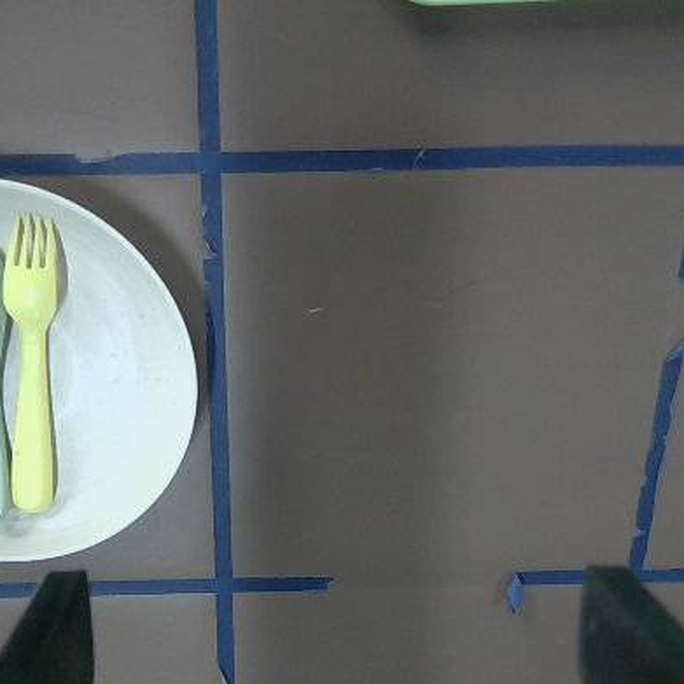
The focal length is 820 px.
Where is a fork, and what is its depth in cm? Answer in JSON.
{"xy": [34, 251], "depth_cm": 38.9}
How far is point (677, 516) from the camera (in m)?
0.46
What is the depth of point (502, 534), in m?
0.47
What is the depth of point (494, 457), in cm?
44.8
